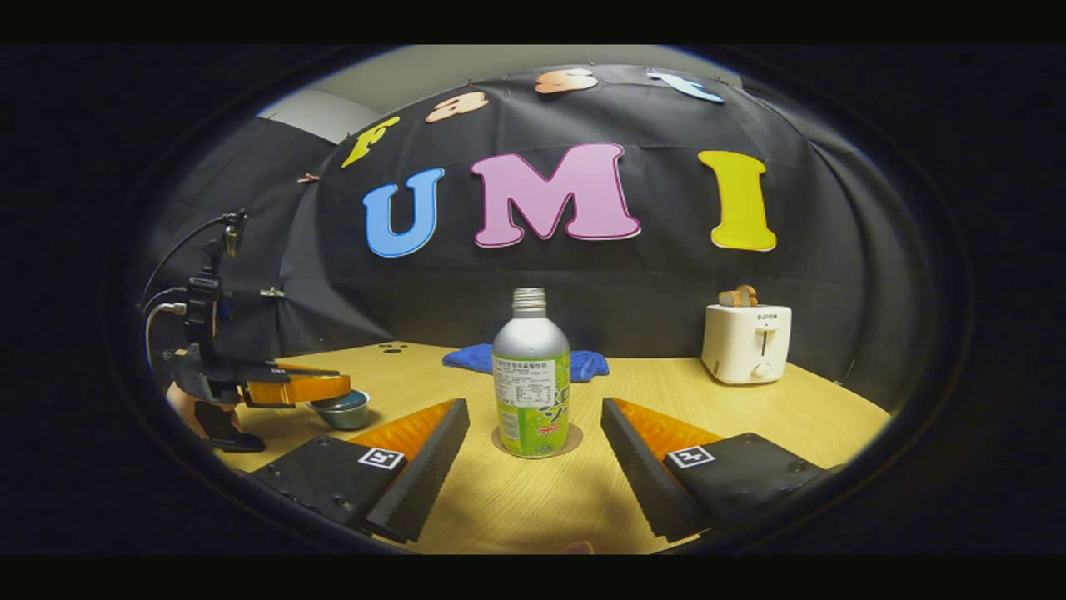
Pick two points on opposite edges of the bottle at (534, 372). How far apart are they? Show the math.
Real span ~ 7.0 cm
Edges: (493, 372), (570, 372)
Apparent span = 570 - 493 = 77 px
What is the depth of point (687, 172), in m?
0.459
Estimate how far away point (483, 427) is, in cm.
31.2
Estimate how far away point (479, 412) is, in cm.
35.5
